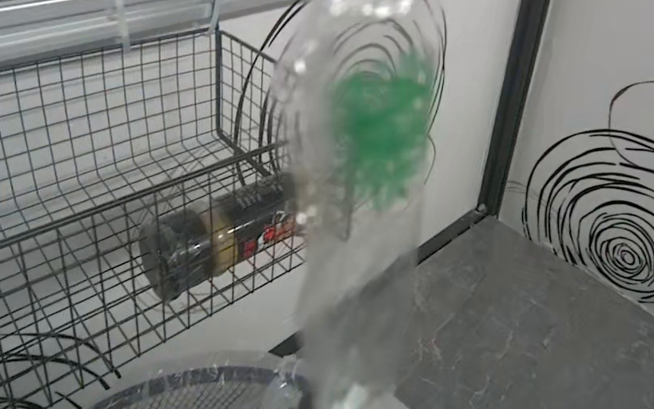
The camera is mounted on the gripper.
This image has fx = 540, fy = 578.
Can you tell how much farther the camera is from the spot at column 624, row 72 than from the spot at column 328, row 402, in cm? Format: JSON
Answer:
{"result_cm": 59.0}
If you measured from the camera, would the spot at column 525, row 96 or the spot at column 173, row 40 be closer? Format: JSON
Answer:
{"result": "spot at column 173, row 40"}
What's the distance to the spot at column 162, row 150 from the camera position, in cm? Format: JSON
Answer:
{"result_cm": 42.7}
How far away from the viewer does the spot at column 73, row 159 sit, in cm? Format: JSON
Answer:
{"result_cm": 38.5}
